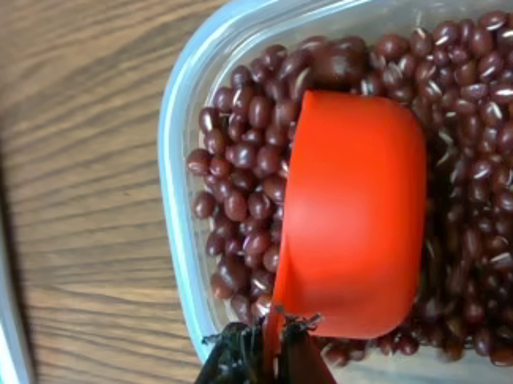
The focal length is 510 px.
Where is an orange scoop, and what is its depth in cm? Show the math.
Location: (348, 275)
Endpoints: (338, 335), (370, 99)
Size in pixels = √((370 - 338)² + (335 - 99)²) = 238 px
Real size ≈ 5.6 cm
Distance from the camera = focal length × real size / size in pixels = 510 × 5.6 / 238 = 12.0 cm
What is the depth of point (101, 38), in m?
0.24
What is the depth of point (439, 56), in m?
0.13
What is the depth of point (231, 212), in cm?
13.7
